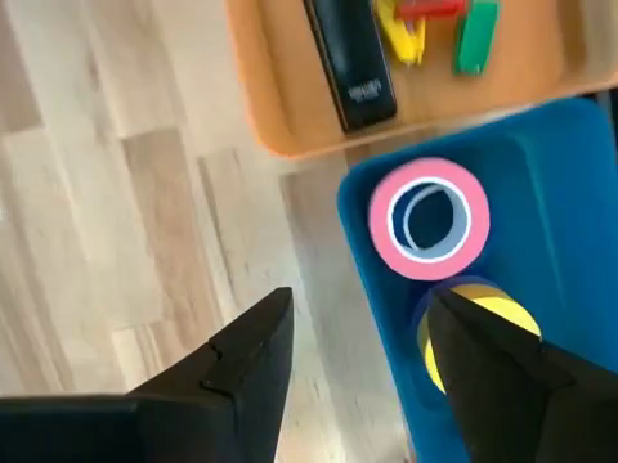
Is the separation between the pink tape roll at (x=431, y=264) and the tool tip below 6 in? yes
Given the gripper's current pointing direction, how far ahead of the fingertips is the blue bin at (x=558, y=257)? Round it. Estimated 14 cm.
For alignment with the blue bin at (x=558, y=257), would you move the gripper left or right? The blue bin at (x=558, y=257)? right.
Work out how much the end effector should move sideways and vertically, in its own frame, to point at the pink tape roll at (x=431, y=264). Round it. The gripper should go 4 cm to the right and 3 cm down.
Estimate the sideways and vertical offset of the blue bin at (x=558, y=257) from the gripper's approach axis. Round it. The in-plane displacement from the gripper axis to the blue bin at (x=558, y=257) amounts to 13 cm to the right and 5 cm down.
